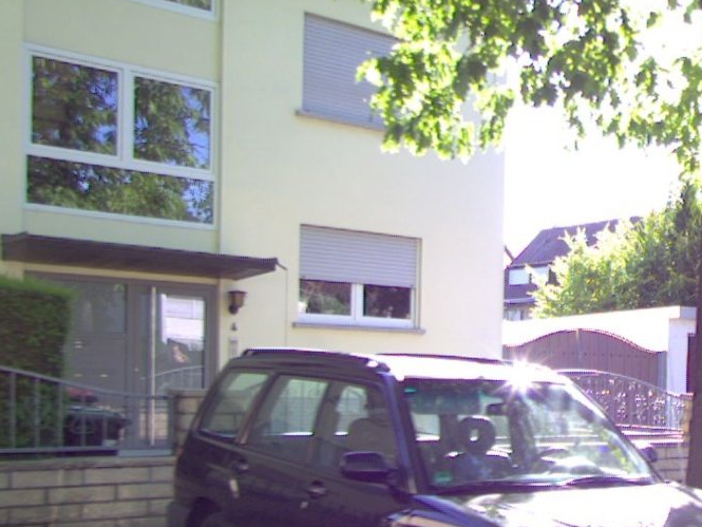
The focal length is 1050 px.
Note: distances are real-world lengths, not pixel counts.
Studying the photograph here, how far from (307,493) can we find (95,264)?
28.8 ft

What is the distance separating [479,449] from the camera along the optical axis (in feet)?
19.0

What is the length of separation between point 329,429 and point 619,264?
2380 centimetres

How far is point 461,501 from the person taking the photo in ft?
14.1

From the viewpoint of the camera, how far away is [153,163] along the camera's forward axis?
1405 centimetres

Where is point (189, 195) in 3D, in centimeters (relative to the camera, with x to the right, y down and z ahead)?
(-215, -85, 1537)

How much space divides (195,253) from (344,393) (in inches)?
304

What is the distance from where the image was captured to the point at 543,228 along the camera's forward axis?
75.3 metres

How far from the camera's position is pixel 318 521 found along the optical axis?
510 cm

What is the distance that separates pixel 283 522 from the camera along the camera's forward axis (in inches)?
208

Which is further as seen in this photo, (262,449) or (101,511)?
(101,511)

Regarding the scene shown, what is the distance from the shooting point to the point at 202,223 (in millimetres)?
14261

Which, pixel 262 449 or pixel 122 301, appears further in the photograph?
pixel 122 301

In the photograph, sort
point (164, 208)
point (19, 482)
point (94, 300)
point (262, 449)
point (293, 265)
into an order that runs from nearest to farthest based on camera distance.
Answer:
point (262, 449), point (19, 482), point (94, 300), point (293, 265), point (164, 208)

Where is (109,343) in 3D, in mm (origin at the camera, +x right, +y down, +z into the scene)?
(-2882, 981, 13554)

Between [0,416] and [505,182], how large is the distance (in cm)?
997

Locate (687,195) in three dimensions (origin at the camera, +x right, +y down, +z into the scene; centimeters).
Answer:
(996, -199, 3036)

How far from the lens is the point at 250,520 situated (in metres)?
5.62

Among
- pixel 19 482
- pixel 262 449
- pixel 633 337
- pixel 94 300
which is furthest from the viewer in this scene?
pixel 633 337

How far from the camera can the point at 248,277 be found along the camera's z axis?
47.3 ft

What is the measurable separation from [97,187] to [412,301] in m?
4.51

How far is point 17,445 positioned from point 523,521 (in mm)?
5286

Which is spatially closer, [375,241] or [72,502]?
[72,502]
